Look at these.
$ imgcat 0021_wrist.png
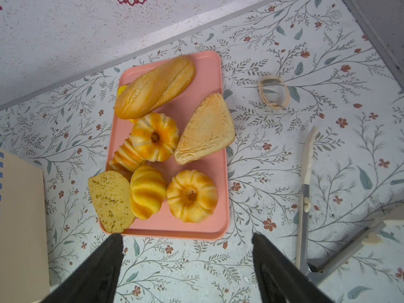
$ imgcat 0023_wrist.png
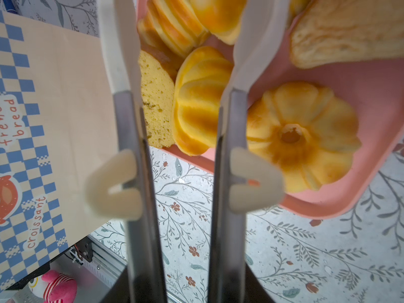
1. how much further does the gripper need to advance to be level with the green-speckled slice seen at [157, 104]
5.0 inches
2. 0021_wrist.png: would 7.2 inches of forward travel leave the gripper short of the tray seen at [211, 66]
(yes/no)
yes
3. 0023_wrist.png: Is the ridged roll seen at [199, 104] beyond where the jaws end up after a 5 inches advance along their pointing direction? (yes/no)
no
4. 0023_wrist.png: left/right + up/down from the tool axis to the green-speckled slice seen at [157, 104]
left: 1.3 inches, up: 1.7 inches
